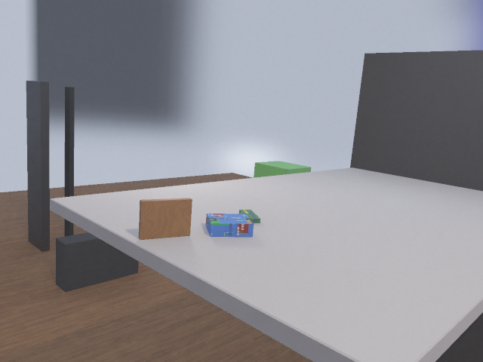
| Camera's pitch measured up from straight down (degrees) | 80 |
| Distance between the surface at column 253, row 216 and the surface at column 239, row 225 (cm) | 12 |
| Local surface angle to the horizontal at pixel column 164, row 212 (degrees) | 90 |
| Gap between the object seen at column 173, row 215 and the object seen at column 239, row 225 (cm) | 4 |
